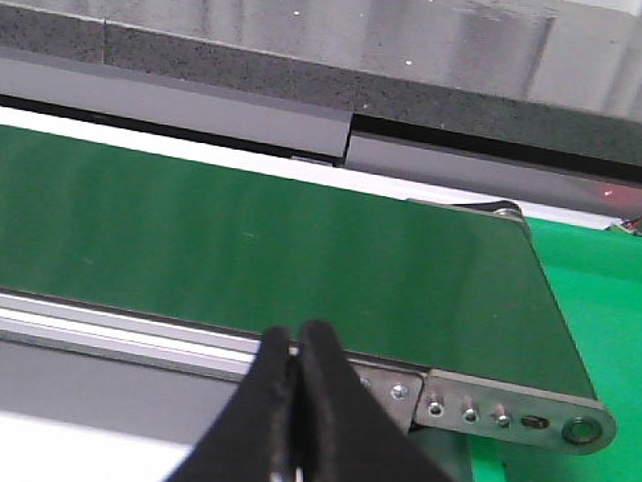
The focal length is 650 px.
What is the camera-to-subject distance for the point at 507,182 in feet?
2.010

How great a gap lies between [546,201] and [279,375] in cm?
57.3

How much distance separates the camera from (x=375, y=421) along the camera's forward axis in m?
0.083

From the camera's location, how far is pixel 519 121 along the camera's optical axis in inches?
22.17

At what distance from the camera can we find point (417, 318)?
0.312m

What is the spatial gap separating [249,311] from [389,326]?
0.212 feet

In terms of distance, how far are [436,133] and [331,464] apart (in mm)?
547

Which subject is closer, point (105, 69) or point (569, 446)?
point (569, 446)

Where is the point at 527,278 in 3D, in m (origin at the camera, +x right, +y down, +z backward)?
(0.111, 0.020, -0.360)

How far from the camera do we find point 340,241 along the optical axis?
1.171 feet

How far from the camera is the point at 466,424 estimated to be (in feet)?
0.940

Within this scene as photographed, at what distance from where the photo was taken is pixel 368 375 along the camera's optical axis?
0.283 metres

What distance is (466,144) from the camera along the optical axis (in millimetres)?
601

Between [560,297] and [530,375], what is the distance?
0.673ft

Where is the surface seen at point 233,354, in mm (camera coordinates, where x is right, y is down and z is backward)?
(-38, 49, -284)

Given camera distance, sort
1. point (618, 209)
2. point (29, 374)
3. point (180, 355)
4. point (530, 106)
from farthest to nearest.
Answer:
point (618, 209) > point (530, 106) > point (29, 374) > point (180, 355)

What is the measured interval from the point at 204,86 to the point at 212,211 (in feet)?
0.831

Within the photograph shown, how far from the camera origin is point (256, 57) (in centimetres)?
54.5

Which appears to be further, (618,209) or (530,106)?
(618,209)

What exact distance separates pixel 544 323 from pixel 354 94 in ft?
0.969

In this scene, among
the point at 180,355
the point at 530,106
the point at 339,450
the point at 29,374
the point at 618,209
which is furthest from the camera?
the point at 618,209

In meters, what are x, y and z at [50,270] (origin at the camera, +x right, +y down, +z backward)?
(-0.122, 0.013, -0.292)

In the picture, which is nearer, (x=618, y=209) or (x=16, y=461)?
(x=16, y=461)
